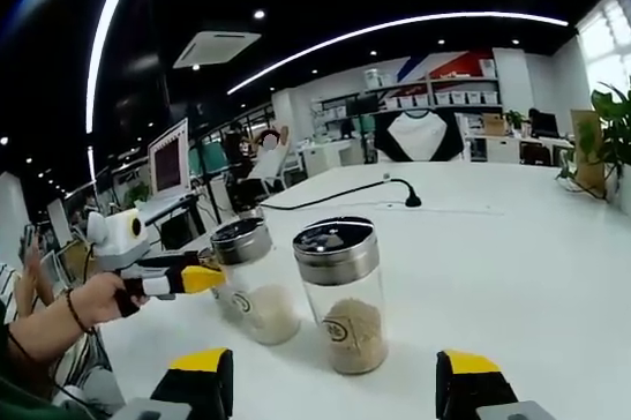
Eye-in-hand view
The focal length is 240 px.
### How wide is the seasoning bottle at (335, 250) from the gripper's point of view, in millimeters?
48

